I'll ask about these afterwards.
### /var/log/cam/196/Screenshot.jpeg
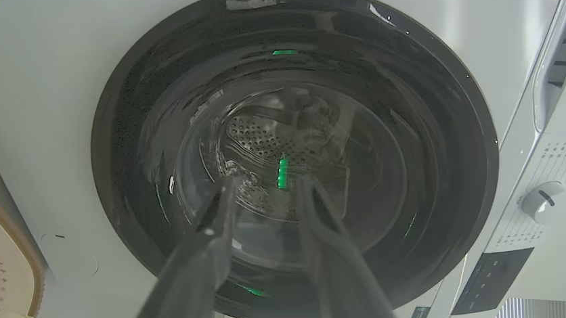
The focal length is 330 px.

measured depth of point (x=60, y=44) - 14.9 inches
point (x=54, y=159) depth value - 18.6 inches
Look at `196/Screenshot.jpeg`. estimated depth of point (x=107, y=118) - 15.1 inches
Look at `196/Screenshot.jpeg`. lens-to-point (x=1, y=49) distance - 15.4 inches
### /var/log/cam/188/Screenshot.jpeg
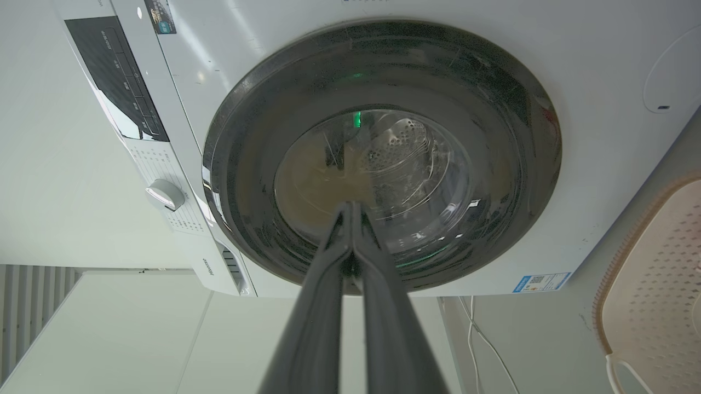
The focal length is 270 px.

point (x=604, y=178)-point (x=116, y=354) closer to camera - Point (x=604, y=178)
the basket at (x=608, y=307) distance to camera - 15.1 inches
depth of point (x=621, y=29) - 11.4 inches
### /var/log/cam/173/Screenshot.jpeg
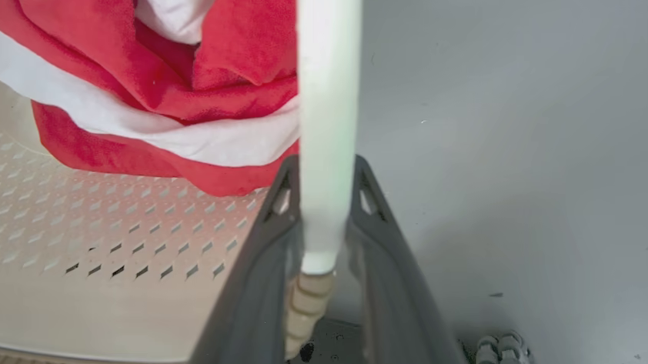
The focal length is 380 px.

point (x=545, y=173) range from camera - 13.9 inches
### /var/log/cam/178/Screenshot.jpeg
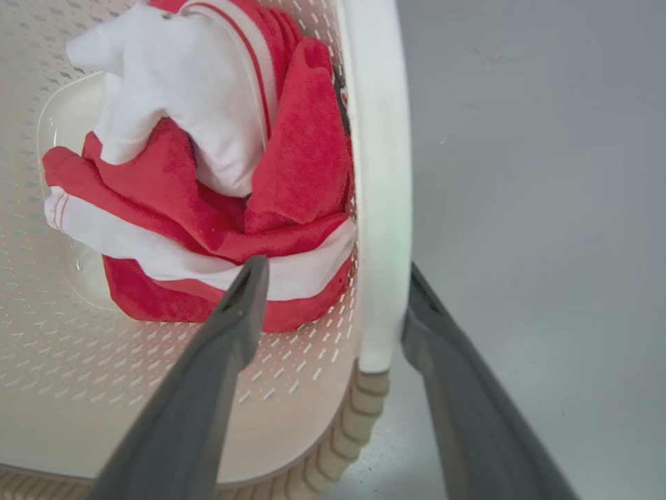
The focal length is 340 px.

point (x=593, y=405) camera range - 9.9 inches
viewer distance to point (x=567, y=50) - 8.4 inches
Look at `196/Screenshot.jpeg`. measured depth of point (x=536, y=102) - 14.9 inches
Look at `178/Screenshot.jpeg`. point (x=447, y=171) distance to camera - 9.4 inches
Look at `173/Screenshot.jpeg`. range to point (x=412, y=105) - 14.1 inches
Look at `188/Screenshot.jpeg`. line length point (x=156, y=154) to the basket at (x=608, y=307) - 28.0 inches
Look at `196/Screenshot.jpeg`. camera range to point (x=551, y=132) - 15.8 inches
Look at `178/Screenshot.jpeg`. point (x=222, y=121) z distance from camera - 6.8 inches
